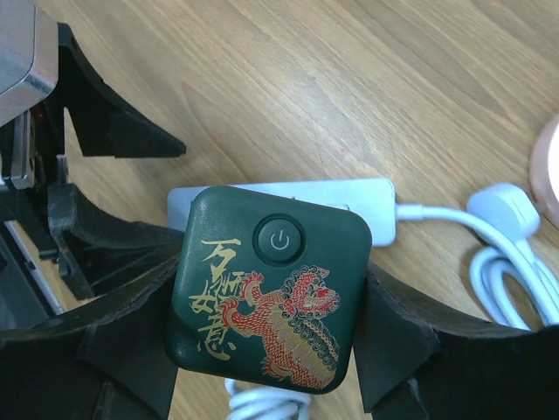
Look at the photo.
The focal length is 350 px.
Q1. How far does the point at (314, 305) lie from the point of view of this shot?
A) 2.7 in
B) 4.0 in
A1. B

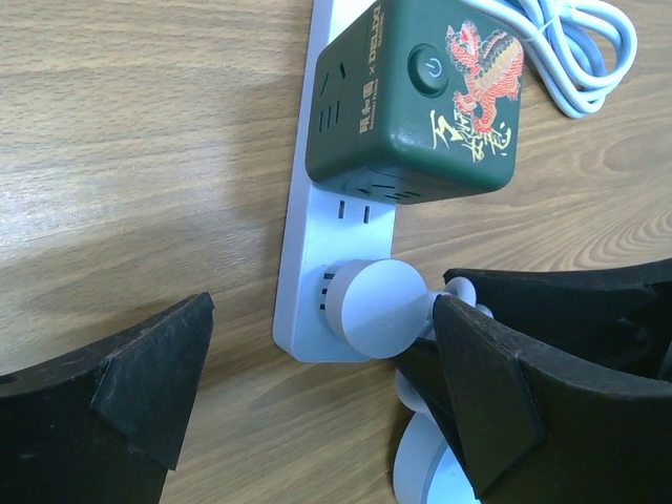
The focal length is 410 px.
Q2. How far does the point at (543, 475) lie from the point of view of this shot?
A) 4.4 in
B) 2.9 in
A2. B

